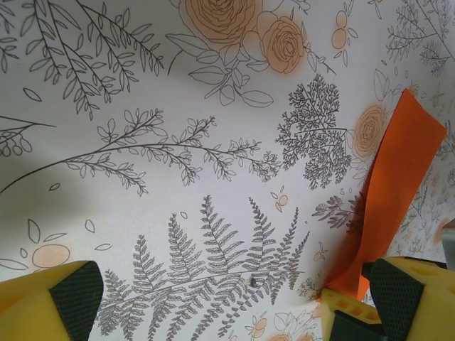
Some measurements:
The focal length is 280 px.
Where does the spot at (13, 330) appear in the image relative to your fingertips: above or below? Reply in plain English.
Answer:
In the image, the spot at (13, 330) is below the fingertips.
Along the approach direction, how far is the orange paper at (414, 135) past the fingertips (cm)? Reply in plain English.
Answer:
It's 16.4 centimetres.
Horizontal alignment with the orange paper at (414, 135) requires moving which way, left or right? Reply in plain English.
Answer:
I'd say right.
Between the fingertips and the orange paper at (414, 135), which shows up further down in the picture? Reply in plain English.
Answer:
In the picture, the fingertips appear further down.
